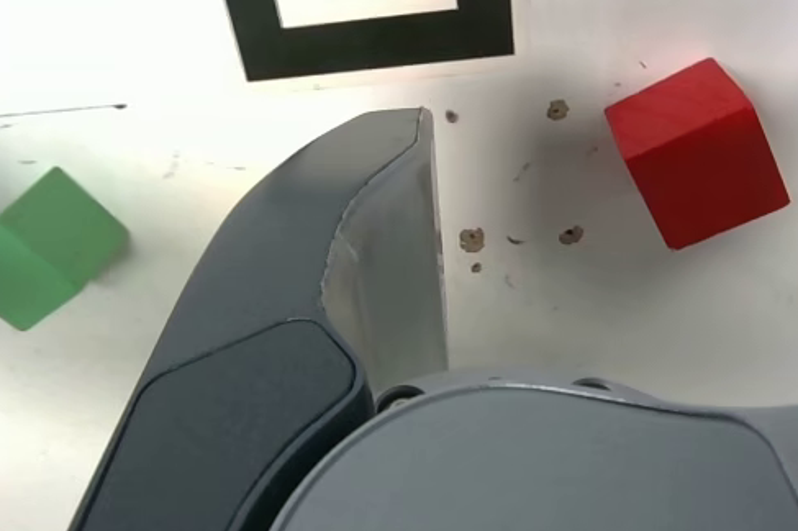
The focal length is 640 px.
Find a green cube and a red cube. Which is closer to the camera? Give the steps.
Green cube: at (35, 246), depth ≈ 23.2 cm
Red cube: at (695, 174), depth ≈ 19.4 cm
Compare the depths: 19.4 < 23.2
Answer: red cube
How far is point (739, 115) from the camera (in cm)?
18.4
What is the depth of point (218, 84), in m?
0.236
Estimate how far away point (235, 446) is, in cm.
6.3
